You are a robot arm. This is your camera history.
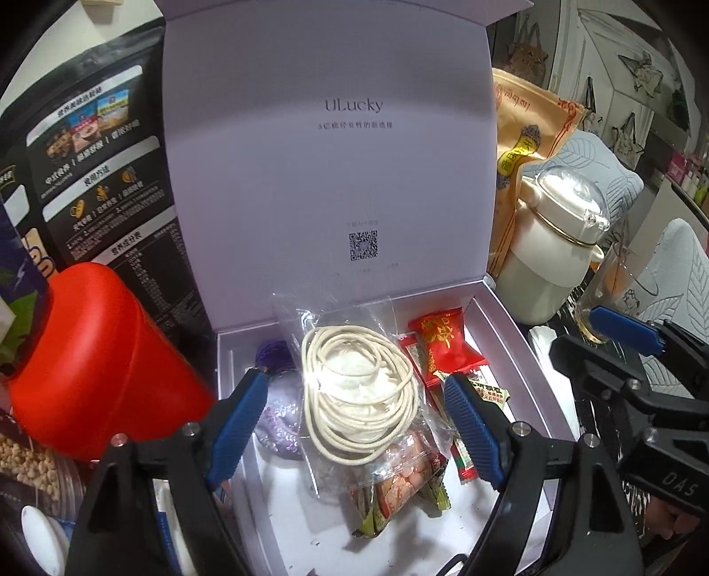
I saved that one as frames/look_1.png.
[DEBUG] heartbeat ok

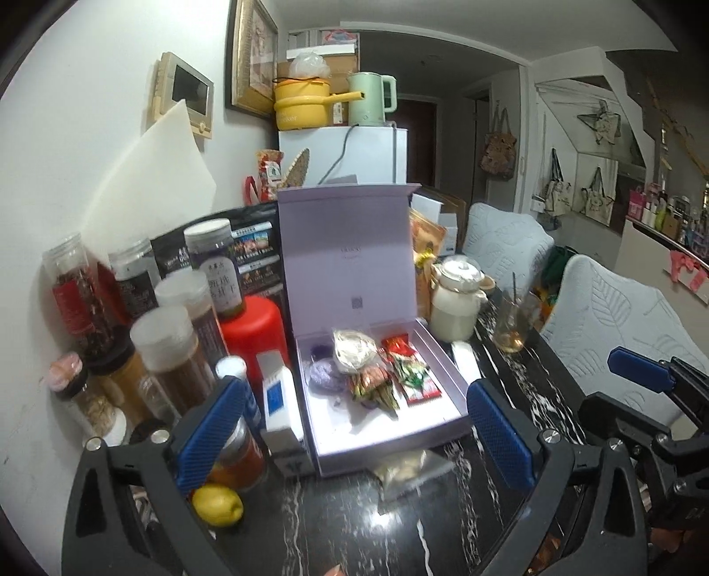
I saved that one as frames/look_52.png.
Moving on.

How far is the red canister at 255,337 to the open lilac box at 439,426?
24.9 cm
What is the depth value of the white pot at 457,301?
45.6 cm
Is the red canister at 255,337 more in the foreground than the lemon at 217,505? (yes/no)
No
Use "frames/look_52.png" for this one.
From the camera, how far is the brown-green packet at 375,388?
38.1 cm
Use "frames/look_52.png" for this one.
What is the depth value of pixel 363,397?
33.8 cm
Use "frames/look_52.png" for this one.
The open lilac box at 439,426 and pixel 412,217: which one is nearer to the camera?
The open lilac box at 439,426
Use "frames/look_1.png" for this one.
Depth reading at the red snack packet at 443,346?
19.9 cm
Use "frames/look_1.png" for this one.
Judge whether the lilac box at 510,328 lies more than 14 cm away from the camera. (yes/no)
Yes
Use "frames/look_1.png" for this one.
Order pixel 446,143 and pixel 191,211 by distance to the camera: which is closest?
Pixel 191,211
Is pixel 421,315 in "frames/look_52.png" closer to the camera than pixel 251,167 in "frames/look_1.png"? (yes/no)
No
